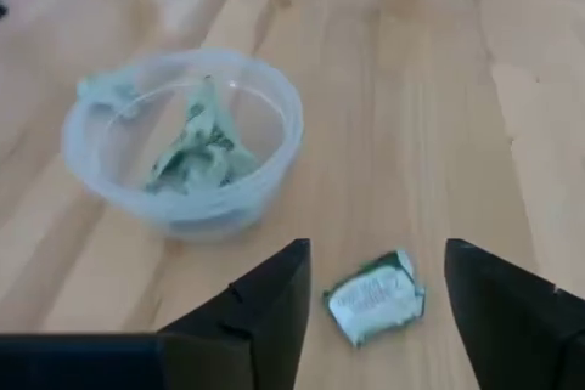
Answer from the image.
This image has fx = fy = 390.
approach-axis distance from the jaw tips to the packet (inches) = 2
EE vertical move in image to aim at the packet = down
